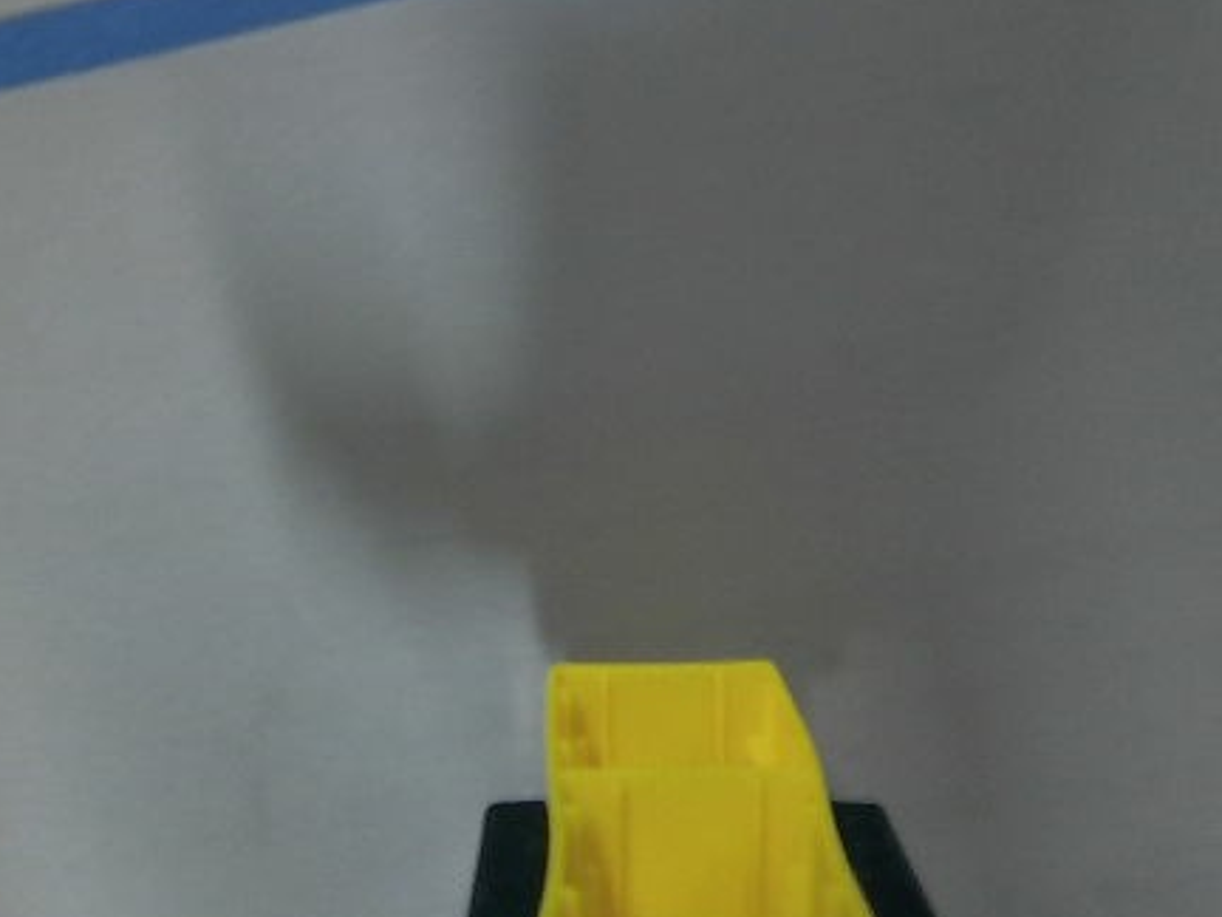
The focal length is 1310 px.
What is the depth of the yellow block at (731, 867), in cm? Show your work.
True span ≈ 3.1 cm
Edges: (547, 867), (847, 867)
Span in pixels = 847 − 547 = 300 px
Depth = focal length × true span ÷ span in pixels = 1310 × 3.1 ÷ 300 = 13.5 cm
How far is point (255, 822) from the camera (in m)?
0.215
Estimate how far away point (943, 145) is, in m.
0.198
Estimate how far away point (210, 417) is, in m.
0.204
